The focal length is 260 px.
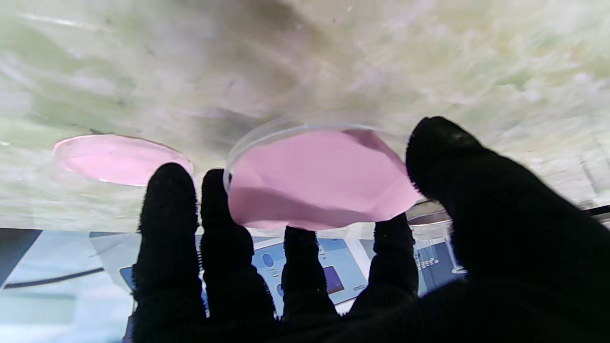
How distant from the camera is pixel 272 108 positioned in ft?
0.504

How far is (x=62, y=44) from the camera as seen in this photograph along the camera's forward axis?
10.1cm

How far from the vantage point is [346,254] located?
2.457ft

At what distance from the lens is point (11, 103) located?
126mm

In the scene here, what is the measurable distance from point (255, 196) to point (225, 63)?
6.3cm

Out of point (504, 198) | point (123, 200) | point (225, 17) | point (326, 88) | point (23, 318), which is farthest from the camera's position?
point (23, 318)

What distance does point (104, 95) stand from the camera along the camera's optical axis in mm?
129

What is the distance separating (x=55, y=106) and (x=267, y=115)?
0.109m

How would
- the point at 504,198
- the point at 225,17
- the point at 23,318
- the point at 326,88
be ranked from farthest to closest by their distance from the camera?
1. the point at 23,318
2. the point at 326,88
3. the point at 225,17
4. the point at 504,198

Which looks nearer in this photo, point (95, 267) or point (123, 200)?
point (123, 200)

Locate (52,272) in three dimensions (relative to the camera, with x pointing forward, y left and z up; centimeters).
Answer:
(37.8, 37.2, -14.9)

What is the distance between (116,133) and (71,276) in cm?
37.7

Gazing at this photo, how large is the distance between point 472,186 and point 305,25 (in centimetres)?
8.6

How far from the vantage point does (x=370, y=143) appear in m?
0.093

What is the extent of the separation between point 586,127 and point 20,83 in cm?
38.8

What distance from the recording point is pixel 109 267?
1.378ft

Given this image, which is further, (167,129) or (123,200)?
(123,200)

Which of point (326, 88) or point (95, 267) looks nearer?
point (326, 88)

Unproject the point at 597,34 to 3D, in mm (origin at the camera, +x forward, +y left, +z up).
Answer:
(124, -144, 68)

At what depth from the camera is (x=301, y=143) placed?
3.57 inches

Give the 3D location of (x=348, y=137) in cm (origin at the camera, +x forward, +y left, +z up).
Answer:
(9.1, -1.6, 1.2)

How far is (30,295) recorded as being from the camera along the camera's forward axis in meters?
0.356

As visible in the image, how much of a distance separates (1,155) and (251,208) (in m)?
0.187
